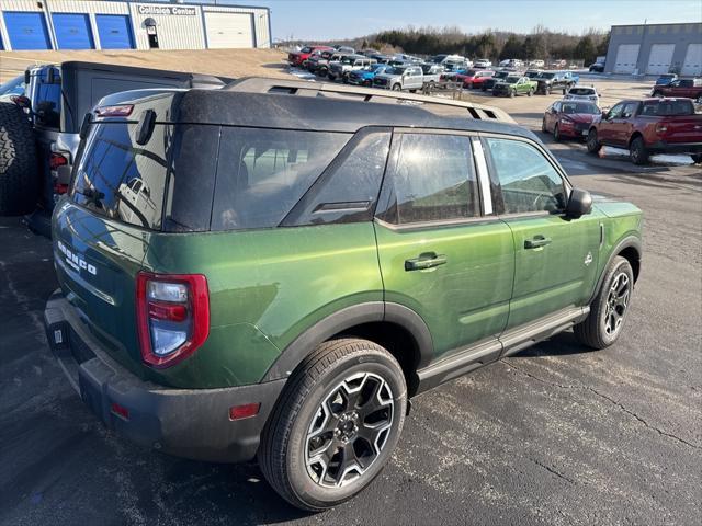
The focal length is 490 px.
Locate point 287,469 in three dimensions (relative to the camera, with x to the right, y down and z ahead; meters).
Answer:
(-0.28, 0.91, 2.16)

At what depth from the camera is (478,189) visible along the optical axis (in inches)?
115

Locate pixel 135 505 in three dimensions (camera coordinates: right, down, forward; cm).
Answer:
(-104, 117, 237)

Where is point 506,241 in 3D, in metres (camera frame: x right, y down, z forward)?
(0.91, -0.13, 2.90)

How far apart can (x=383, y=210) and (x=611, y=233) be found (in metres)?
2.29

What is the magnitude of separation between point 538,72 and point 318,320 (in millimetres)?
47752

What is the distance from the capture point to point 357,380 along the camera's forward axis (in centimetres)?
237

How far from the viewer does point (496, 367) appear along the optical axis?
3.83m

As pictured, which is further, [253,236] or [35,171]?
[35,171]

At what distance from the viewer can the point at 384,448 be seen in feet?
8.38

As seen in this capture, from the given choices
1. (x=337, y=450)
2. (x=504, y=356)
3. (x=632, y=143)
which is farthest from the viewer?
(x=632, y=143)

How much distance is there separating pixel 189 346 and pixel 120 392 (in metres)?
0.40

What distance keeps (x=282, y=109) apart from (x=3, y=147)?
405cm

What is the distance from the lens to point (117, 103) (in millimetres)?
2443

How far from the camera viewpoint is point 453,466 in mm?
2760

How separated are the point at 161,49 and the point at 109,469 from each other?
61.0 m

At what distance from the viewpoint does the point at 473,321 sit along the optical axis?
2.84 metres

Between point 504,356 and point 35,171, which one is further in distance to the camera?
point 35,171

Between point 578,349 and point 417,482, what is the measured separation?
89.9 inches

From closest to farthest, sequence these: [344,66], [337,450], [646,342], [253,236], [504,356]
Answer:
1. [253,236]
2. [337,450]
3. [504,356]
4. [646,342]
5. [344,66]

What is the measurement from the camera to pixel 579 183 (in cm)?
1188

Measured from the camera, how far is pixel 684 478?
2746 mm

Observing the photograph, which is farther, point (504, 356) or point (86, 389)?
point (504, 356)
